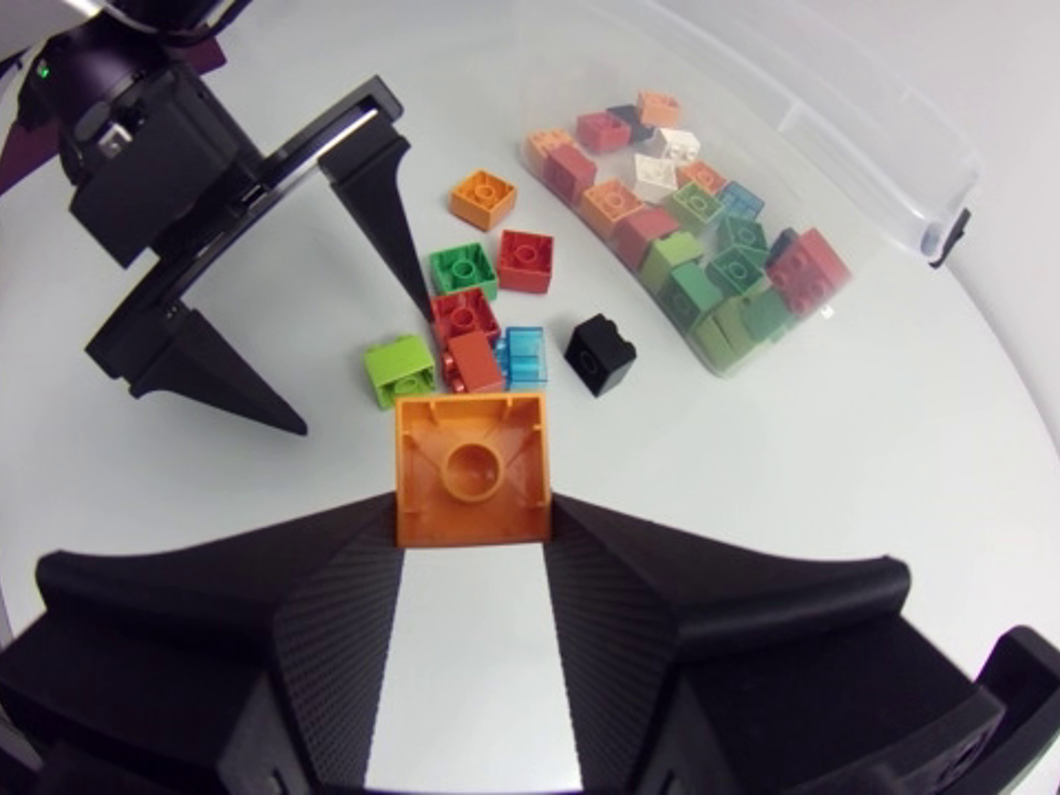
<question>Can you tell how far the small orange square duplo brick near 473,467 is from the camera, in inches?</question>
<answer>3.9 in.</answer>
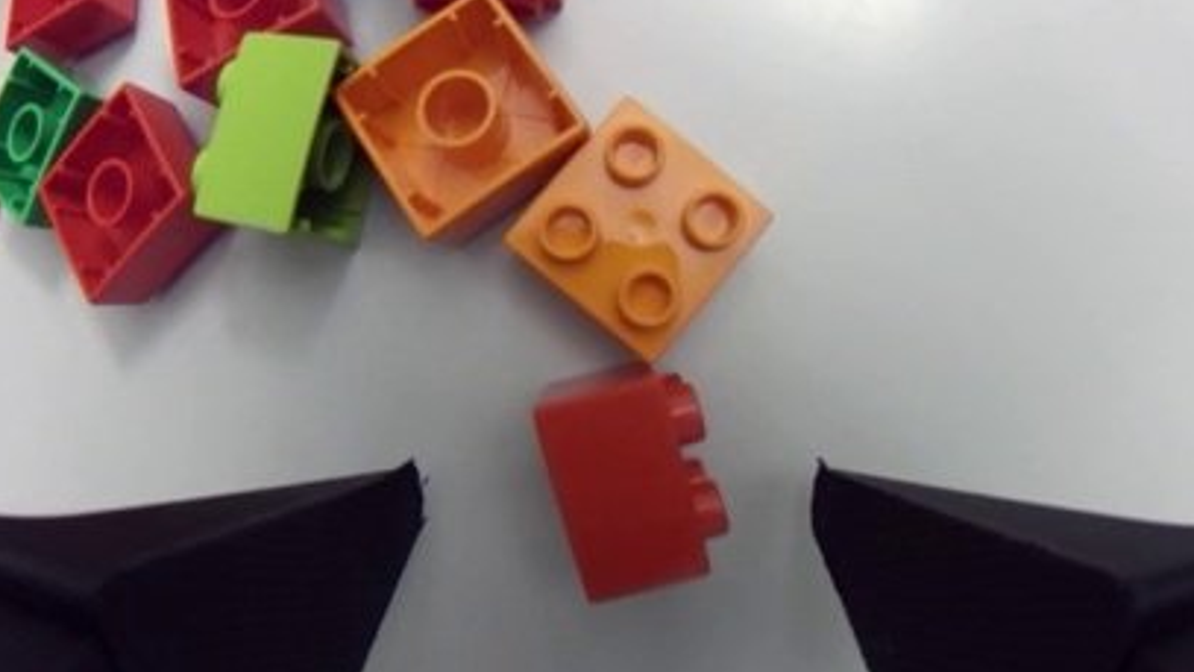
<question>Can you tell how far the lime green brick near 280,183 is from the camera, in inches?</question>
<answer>3.6 in.</answer>
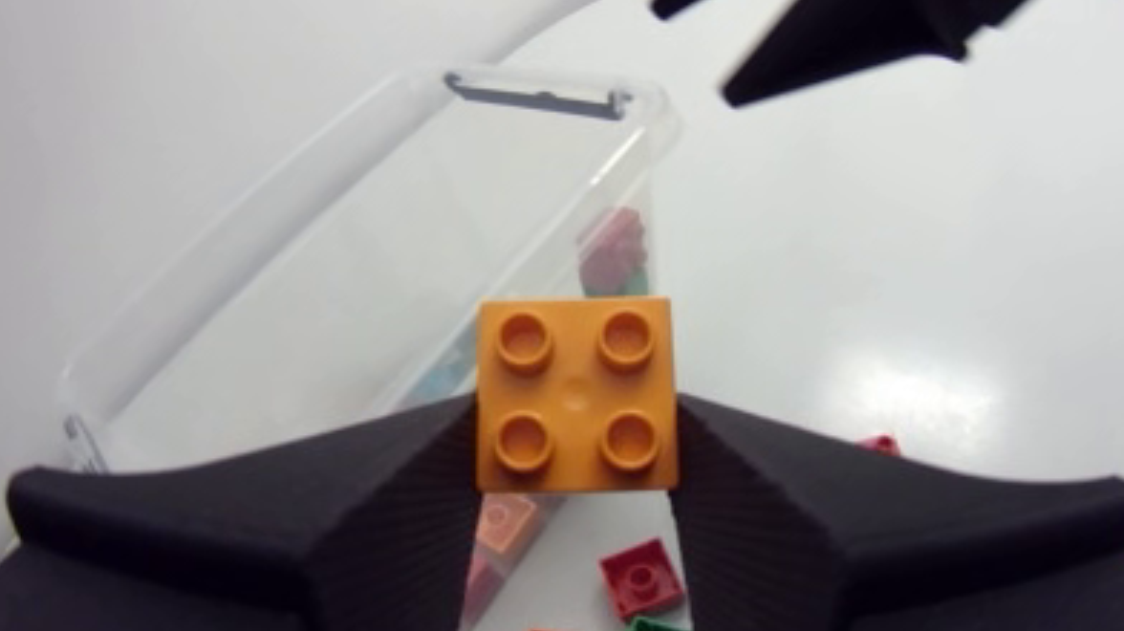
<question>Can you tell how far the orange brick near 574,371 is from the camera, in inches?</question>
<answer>4.0 in.</answer>
